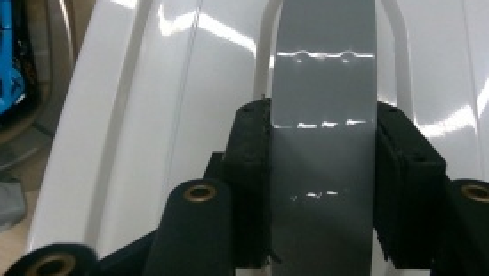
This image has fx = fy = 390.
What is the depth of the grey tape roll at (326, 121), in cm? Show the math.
Actual size ≈ 2.3 cm
Edge pixels: (273, 129), (375, 131)
Apparent size = sqrt((375 - 273)^2 + (131 - 129)^2) = 102 px
Distance = focal length * actual size / apparent size = 390 * 2.3 / 102 = 8.8 cm
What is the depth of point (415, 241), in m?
0.076
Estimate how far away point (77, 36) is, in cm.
29.8
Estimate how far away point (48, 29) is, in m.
0.295
